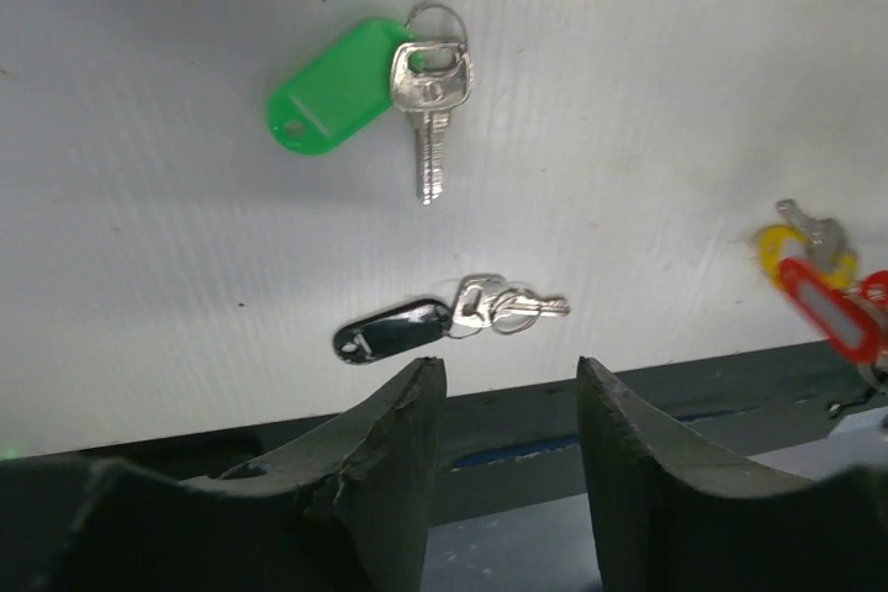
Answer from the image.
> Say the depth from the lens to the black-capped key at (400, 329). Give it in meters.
0.216 meters
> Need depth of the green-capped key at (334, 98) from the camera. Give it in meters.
0.150 meters
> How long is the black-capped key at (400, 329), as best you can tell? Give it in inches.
1.9 inches
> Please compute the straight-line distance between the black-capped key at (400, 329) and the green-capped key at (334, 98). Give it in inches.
3.8 inches
